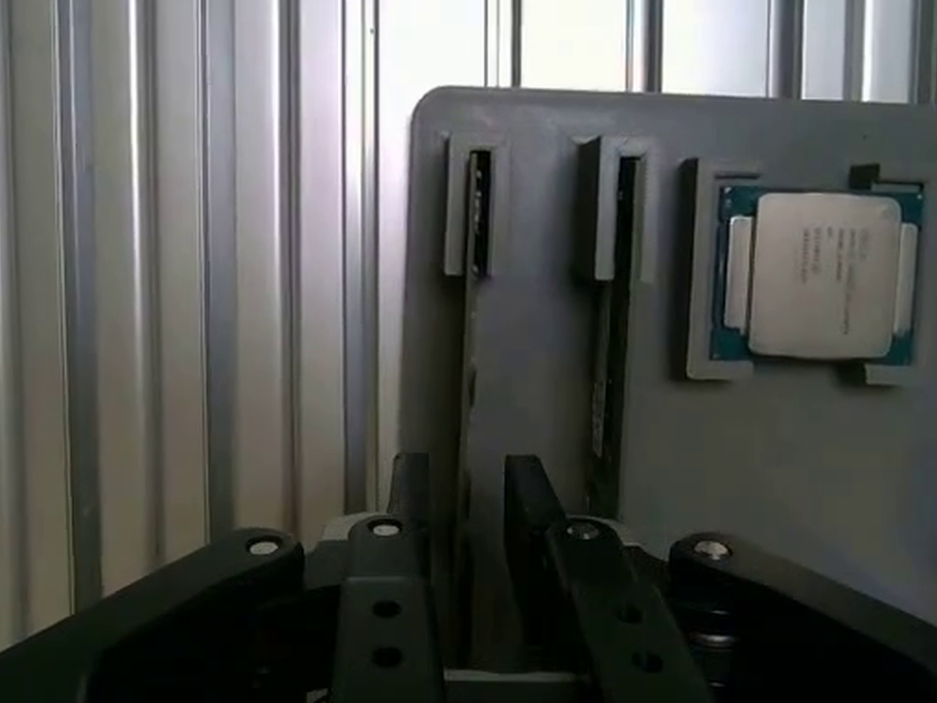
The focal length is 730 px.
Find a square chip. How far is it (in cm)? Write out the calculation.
Pixel: (818, 265)
Edge pixels: (717, 271), (914, 278)
Size in the image = sqrt((914 - 717)**2 + (278 - 271)**2) = 197 px
Physical size ~ 5.1 cm
Depth = focal length * physical size / size in the image = 730 * 5.1 / 197 = 18.9 cm
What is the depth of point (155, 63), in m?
0.204
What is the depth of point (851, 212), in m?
0.182
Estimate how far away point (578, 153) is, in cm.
19.6
